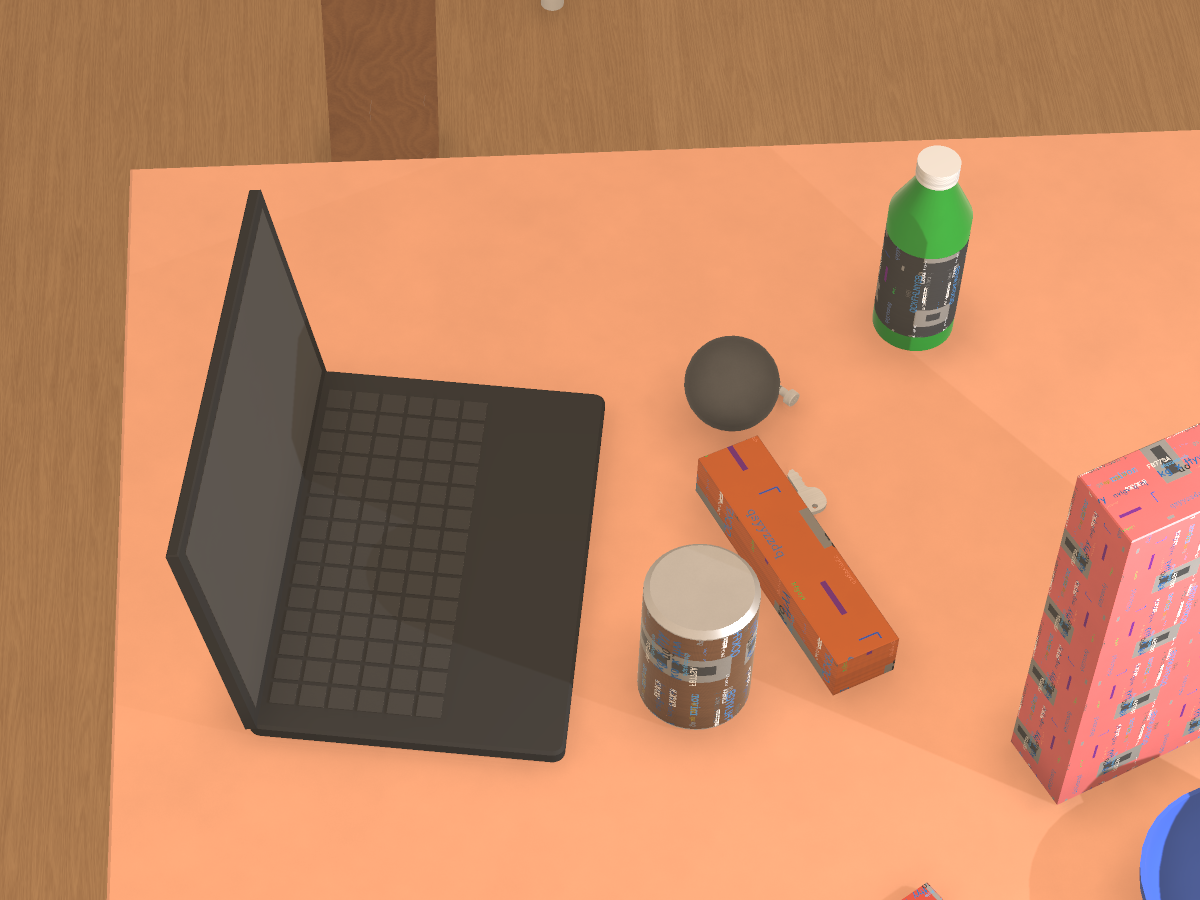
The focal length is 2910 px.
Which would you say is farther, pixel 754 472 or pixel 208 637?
pixel 754 472

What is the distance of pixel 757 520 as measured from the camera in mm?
1942

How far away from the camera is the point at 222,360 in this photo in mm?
1817

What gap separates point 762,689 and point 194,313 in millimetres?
509

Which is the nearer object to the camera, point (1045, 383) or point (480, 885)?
point (480, 885)

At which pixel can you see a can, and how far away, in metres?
(698, 636), 1.797 metres

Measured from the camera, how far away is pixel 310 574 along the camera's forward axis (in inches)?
76.18

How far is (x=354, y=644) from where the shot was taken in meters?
1.90

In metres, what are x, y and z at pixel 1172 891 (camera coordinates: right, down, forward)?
(0.355, 0.274, 1.804)

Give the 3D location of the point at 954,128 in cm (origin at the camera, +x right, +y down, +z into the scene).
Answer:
(41.6, -37.7, 340.9)

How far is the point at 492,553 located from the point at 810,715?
0.24 m

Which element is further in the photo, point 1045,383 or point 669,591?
point 1045,383

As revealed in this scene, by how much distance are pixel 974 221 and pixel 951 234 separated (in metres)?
0.18

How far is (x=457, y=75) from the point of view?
11.294 feet

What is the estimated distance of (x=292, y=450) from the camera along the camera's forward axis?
1.96 metres

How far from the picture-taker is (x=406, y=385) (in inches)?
80.30

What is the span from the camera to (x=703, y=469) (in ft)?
6.47

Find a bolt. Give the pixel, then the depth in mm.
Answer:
(789,396), 2045 mm

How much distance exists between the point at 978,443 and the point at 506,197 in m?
0.41
